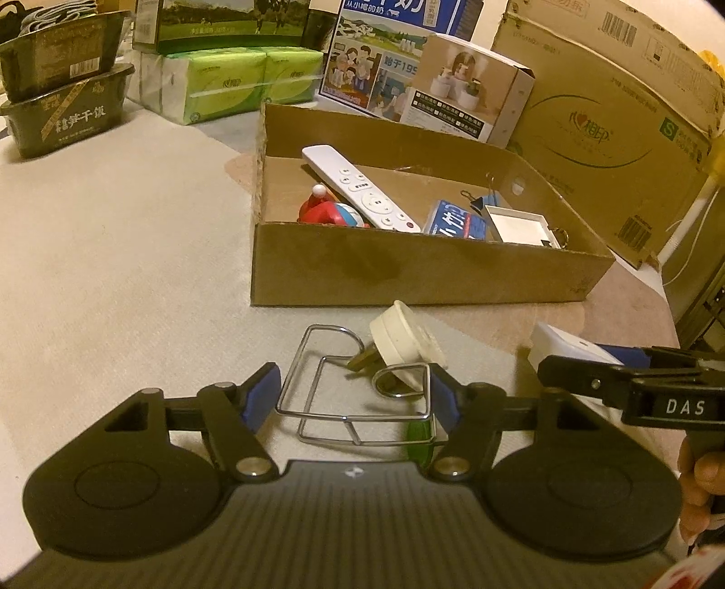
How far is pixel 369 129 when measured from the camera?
1.116ft

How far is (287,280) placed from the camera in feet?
0.626

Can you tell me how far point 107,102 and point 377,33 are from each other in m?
0.429

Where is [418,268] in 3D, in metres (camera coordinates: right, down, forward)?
(0.040, -0.012, 0.205)

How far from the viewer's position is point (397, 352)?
163mm

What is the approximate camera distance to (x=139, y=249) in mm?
209

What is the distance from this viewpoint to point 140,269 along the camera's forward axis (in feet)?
0.649

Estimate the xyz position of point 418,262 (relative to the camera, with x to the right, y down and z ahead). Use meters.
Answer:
(0.039, -0.015, 0.201)

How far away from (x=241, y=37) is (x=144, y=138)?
8.75 inches

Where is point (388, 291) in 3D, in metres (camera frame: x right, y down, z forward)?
(0.022, 0.002, 0.216)

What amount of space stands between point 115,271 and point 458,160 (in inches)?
15.21

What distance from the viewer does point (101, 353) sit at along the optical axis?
15.0 centimetres

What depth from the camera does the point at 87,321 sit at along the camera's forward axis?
159 millimetres

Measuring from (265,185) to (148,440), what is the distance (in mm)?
271

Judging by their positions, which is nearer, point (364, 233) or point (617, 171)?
point (364, 233)

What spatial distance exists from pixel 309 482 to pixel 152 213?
0.850ft

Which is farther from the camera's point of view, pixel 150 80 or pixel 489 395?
pixel 150 80

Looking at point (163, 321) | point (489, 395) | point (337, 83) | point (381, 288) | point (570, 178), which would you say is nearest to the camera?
point (489, 395)

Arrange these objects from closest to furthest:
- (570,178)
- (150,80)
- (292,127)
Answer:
(292,127) → (150,80) → (570,178)

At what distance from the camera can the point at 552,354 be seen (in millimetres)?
166

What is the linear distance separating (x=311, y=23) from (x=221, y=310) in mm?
600

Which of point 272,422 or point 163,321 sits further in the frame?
point 163,321

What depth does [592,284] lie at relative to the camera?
286 mm
